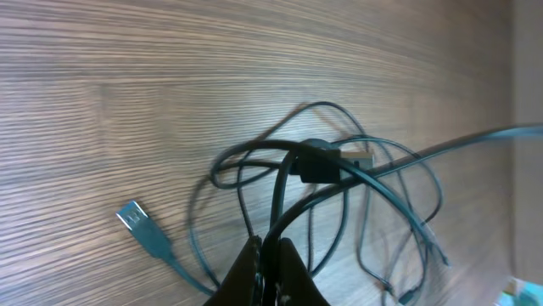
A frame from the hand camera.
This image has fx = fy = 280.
(1) Between the flat USB plug at [137, 223] and the spot at pixel [334, 264], which is nearer the lens?
Solution: flat USB plug at [137, 223]
(2) Between the spot at pixel [310, 36] and the spot at pixel [185, 22], which is nearer the lens?
Solution: spot at pixel [185, 22]
(3) Between the spot at pixel [120, 186] and the spot at pixel [293, 25], which is nearer the lens?
Solution: spot at pixel [120, 186]
(4) Between the spot at pixel [16, 256] and the spot at pixel [309, 286], which is nearer the lens?
Solution: spot at pixel [309, 286]
(5) How much distance lies between the spot at pixel [309, 286] and the spot at pixel [334, 264], point to point, in centimetres? Digits only.
Solution: 25.2
